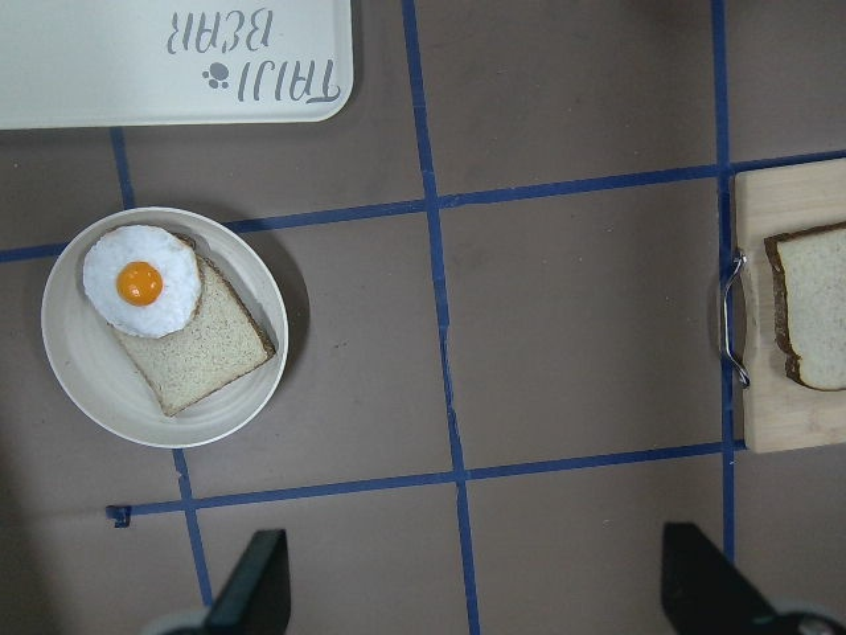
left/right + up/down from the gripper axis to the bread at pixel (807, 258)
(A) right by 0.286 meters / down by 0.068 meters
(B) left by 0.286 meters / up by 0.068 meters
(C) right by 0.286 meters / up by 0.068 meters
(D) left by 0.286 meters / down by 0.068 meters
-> (C) right by 0.286 meters / up by 0.068 meters
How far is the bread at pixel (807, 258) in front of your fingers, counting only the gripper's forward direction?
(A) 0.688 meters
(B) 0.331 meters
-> (B) 0.331 meters
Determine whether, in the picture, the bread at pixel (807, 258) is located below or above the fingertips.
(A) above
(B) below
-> (A) above
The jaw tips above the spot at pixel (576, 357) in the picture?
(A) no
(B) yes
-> (A) no
